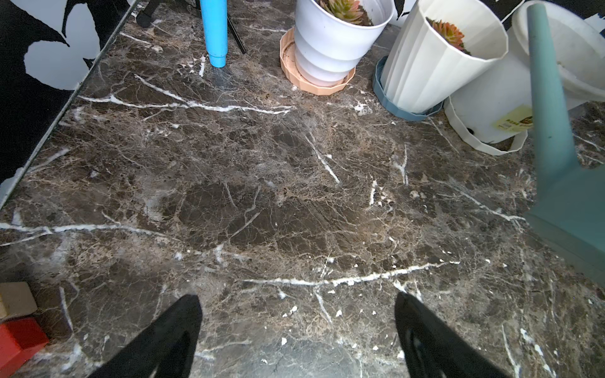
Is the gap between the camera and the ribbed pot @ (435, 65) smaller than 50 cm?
Yes.
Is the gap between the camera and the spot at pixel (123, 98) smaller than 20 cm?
No.
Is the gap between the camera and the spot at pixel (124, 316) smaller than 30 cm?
Yes.
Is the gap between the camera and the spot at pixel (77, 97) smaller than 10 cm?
No.
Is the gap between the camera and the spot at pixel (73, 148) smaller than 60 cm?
Yes.
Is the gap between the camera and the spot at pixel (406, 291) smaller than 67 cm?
Yes.
